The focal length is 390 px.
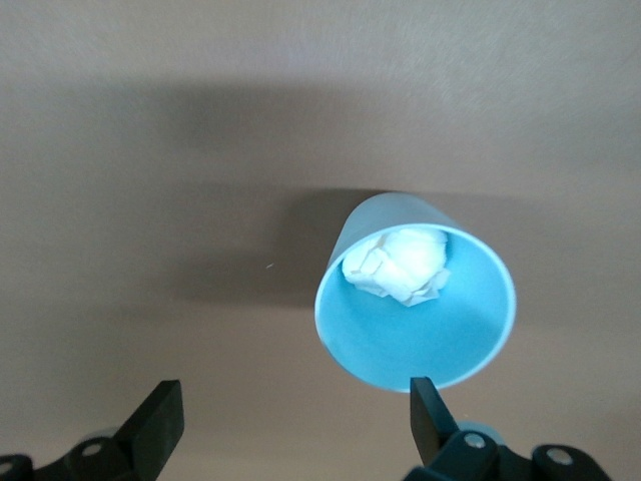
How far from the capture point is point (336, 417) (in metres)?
0.28

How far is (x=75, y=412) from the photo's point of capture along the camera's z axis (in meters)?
0.29

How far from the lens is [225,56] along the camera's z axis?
0.19 metres

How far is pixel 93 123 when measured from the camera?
0.21 meters

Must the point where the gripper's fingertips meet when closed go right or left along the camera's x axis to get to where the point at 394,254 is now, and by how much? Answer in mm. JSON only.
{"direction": "right", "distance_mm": 49}

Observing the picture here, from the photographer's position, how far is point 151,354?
0.876 feet

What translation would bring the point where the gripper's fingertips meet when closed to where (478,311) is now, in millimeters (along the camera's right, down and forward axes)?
(80, -29, 9)

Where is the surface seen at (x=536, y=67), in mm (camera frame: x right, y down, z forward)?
(104, -85, 187)

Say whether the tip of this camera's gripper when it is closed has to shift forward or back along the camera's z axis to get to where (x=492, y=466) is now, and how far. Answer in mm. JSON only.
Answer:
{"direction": "back", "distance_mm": 69}

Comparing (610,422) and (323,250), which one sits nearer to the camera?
(323,250)

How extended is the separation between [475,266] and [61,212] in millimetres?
234

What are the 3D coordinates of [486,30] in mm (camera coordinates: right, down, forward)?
(77, -100, 182)

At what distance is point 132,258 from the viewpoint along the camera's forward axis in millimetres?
239

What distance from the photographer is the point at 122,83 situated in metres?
0.20

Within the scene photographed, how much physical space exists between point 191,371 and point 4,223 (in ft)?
0.49

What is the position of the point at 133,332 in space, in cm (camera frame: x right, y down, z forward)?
(-12.8, 6.1, 26.0)

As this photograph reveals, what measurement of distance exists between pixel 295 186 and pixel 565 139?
0.14 m

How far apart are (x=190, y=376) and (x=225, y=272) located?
0.09 metres

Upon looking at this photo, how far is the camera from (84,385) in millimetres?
282

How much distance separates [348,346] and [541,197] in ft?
0.44

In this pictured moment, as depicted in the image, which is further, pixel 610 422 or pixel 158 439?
pixel 610 422

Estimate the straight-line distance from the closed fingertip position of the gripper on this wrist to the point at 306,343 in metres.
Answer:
0.09

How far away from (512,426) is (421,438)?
0.618 ft

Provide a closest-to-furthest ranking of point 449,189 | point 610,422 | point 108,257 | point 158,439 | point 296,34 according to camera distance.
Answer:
point 158,439 → point 296,34 → point 449,189 → point 108,257 → point 610,422

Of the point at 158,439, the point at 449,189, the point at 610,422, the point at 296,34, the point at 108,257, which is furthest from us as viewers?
the point at 610,422

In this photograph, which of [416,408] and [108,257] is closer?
[416,408]

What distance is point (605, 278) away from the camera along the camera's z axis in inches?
8.98
